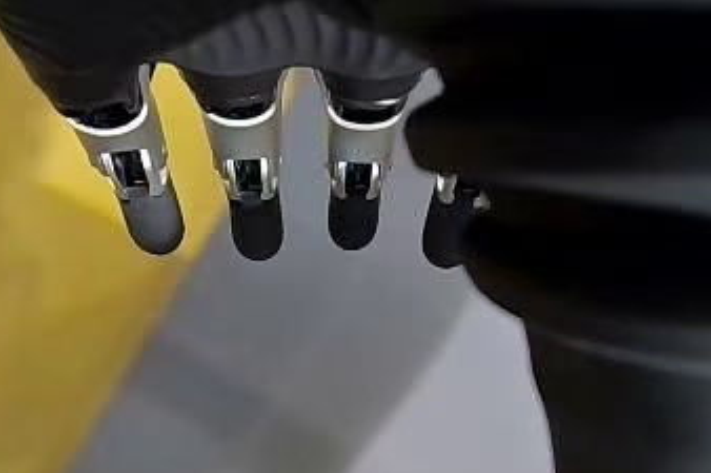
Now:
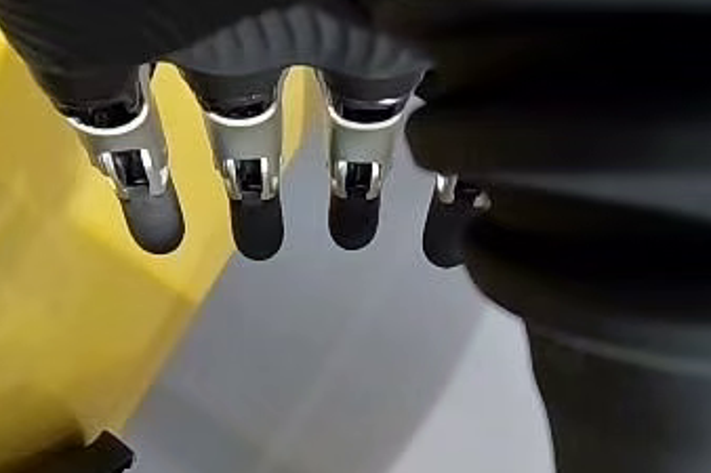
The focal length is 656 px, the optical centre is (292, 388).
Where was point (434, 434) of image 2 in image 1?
[432, 382]
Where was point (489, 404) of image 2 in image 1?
[487, 352]
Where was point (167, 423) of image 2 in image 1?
[166, 374]
